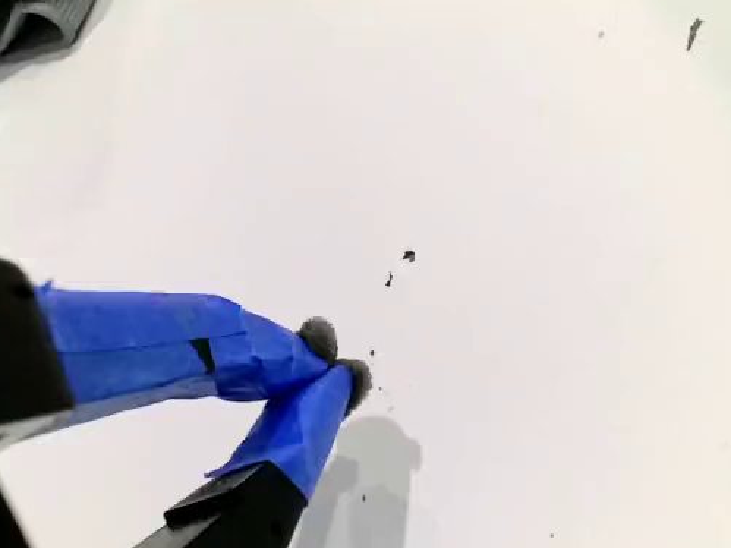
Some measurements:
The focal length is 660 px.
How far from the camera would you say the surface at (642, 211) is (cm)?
15.8 cm.
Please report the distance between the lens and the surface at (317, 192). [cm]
Looks like 20.8 cm.
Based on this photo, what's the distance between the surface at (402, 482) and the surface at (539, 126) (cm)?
The distance is about 10.1 cm.
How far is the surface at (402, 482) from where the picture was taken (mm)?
The surface at (402, 482) sits about 156 mm away.
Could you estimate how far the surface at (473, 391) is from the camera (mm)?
The camera is 157 mm from the surface at (473, 391).
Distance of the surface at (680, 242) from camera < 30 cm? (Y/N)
Y
